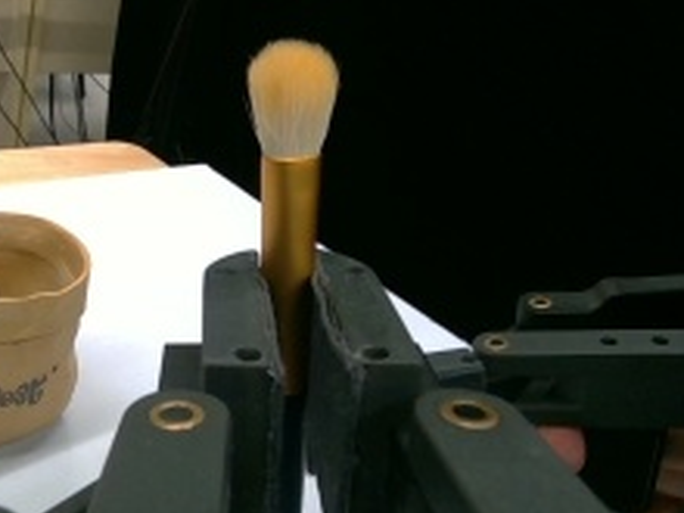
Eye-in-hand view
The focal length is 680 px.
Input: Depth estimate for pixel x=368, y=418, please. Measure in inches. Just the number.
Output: 3.2
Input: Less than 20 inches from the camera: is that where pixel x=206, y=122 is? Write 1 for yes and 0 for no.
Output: 0
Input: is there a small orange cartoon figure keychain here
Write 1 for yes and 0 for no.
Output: 0
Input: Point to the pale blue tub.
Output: Pale blue tub not found.
